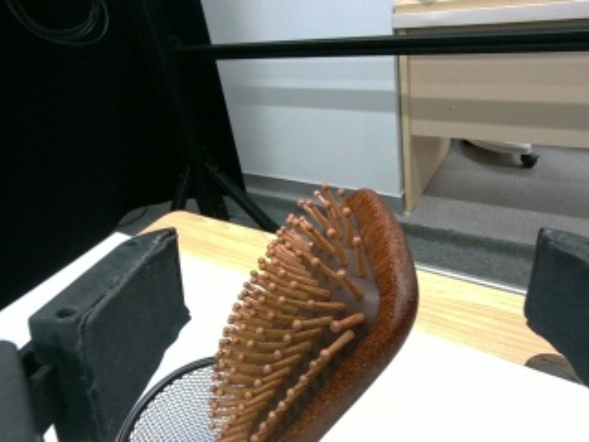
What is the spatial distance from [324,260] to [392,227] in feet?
0.092

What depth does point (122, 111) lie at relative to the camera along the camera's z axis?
1.442 meters

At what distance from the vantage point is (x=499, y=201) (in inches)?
60.31

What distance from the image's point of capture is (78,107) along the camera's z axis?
52.13 inches

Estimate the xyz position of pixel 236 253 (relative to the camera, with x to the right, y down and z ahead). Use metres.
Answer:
(-0.073, 0.041, 0.518)

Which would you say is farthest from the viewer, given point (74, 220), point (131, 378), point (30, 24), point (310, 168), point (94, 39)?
point (310, 168)

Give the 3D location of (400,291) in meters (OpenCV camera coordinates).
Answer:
(0.031, 0.021, 0.115)

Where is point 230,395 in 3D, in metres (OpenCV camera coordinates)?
(-0.023, 0.065, 0.150)

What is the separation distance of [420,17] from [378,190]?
64.7 cm

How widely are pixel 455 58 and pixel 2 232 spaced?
1.445 m

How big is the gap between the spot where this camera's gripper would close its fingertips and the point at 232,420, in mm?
78

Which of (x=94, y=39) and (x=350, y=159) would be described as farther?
(x=350, y=159)

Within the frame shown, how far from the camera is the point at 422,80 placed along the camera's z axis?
125.8cm

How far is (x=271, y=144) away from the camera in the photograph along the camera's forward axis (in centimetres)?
170.3

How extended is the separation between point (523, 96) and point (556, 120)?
119mm

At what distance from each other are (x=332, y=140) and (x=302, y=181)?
264 millimetres

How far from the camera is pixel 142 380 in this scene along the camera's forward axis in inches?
3.25

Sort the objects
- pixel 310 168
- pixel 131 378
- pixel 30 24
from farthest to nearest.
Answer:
pixel 310 168 > pixel 30 24 > pixel 131 378

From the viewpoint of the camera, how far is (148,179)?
1600 millimetres

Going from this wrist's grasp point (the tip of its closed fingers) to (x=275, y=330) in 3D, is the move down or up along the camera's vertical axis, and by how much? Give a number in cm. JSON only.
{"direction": "down", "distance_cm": 2.9}

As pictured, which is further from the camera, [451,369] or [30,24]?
[30,24]

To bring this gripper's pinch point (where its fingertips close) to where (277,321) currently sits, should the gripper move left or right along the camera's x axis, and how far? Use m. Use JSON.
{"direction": "left", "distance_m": 0.021}

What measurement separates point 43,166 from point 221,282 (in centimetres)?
111.1

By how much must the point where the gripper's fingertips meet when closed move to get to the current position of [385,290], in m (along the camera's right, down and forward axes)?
(0.012, 0.012, 0.008)

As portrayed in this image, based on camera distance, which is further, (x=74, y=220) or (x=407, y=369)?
(x=74, y=220)

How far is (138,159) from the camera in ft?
5.073

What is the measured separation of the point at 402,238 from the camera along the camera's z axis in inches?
5.11
